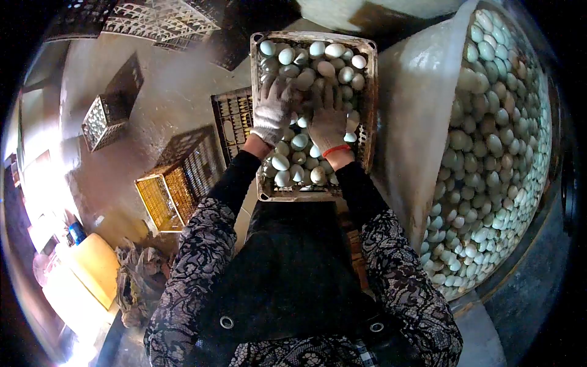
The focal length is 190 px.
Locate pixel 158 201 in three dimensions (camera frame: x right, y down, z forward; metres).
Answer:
(-1.020, 0.104, 1.194)

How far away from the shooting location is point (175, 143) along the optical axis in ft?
3.589

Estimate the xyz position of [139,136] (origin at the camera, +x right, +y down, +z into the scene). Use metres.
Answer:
(-1.145, -0.399, 1.044)

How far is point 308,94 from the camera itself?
0.417 m

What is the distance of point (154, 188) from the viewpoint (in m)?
1.162

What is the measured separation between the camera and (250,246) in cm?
49.5

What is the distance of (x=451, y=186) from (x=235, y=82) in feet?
3.615

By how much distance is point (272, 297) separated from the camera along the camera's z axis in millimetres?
429

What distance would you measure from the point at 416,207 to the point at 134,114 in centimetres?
166.4

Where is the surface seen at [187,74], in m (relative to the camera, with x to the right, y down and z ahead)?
(-0.659, -0.733, 0.912)

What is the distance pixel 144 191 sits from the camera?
3.467ft

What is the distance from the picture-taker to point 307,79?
0.409 metres

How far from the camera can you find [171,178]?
1071mm

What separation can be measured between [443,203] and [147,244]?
7.880ft

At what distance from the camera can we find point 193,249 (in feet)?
0.794

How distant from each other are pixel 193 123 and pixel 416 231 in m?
1.268
